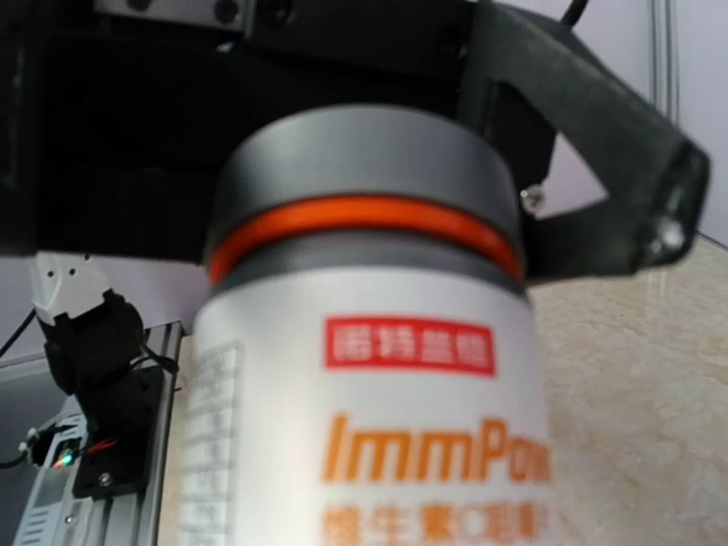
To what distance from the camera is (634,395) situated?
480 millimetres

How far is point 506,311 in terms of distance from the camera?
0.230 feet

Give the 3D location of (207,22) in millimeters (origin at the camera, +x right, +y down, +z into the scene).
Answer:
(-34, -56, 121)

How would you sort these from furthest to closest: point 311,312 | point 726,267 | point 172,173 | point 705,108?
point 705,108, point 726,267, point 172,173, point 311,312

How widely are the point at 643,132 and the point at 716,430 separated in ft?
1.494

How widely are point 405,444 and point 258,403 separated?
0.052 ft

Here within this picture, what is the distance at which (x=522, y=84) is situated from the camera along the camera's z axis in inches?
4.05

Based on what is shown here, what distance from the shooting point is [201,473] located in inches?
2.41

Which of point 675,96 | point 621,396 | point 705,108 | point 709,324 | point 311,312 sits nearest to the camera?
point 311,312

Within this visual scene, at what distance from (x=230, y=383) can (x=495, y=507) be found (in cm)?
3.1

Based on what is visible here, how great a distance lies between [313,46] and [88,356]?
436mm

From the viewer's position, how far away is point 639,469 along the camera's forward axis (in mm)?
404

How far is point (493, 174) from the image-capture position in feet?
0.268

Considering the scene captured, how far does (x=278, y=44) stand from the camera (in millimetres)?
116

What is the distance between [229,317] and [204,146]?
0.213ft

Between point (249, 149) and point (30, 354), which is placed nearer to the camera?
point (249, 149)

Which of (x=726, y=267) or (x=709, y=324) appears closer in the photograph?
(x=709, y=324)

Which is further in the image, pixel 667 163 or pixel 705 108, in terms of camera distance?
pixel 705 108

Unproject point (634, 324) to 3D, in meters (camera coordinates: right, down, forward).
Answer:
(0.291, 0.054, 0.577)

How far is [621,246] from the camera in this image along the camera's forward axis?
0.248 ft

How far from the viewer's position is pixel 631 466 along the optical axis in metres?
0.408

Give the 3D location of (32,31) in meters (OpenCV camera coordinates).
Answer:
(-0.056, -0.042, 0.088)

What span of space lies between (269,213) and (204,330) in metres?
0.017
